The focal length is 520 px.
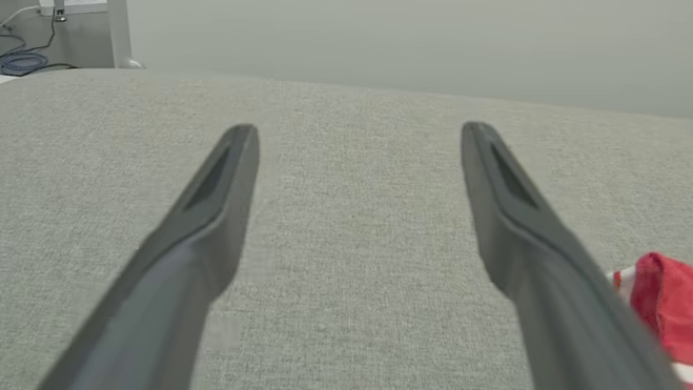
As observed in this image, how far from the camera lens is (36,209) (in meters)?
0.321

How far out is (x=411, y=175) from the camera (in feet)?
1.244

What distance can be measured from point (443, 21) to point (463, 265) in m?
0.479

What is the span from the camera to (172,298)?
0.073m

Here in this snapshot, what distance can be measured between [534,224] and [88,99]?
1.483ft

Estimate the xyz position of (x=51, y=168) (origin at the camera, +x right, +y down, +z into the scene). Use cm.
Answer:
(-20.6, -1.8, 35.5)

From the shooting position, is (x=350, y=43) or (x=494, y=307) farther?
(x=350, y=43)

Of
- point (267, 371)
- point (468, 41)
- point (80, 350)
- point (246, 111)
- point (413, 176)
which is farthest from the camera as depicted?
point (468, 41)

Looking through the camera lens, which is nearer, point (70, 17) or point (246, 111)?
point (246, 111)

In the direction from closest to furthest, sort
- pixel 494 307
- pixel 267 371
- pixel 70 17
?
pixel 267 371, pixel 494 307, pixel 70 17

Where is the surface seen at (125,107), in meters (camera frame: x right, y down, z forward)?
(-0.189, -0.074, 0.431)

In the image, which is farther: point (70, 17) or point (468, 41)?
point (70, 17)

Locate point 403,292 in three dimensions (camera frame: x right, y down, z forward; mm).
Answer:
(31, 52, 295)

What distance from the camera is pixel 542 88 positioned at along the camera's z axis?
74.2cm

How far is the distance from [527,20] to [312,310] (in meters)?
0.566

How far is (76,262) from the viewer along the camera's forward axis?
0.290 metres

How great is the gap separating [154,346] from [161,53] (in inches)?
30.68

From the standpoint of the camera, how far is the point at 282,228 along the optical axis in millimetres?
323

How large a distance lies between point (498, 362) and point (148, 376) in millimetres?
232

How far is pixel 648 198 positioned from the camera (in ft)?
1.263

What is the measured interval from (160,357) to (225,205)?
2.5 centimetres

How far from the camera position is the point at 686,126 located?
53.0cm

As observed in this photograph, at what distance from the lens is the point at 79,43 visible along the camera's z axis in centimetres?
140.8
